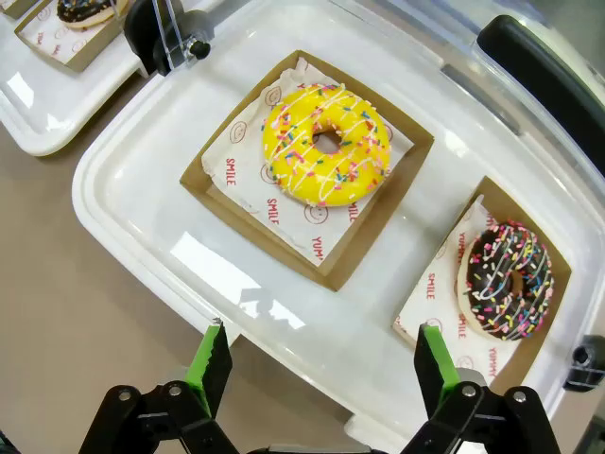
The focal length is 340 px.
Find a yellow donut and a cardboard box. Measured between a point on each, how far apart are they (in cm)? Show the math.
Yellow donut: at (319, 179), depth ≈ 22.4 cm
Cardboard box: at (341, 262), depth ≈ 24.6 cm
Offset in the image plane ≈ 5.9 cm
Depth offset = 24.6 − 22.4 = 2.2 cm
Straight-line distance = √(offset in the image plane² + depth offset²) = √(5.9² + 2.2²) = 6.3 cm
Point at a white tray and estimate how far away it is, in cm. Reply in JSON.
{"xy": [337, 340], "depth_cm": 24.1}
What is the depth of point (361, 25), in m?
0.288
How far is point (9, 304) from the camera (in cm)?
22.1
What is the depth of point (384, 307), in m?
0.248
